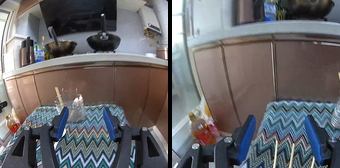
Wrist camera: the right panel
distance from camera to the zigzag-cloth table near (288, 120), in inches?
15.6
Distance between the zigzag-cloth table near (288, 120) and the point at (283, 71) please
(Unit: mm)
199
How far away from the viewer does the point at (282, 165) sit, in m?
0.245
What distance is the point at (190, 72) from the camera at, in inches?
35.8
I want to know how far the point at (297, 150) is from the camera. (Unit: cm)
27.8
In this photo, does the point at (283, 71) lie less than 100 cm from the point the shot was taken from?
yes
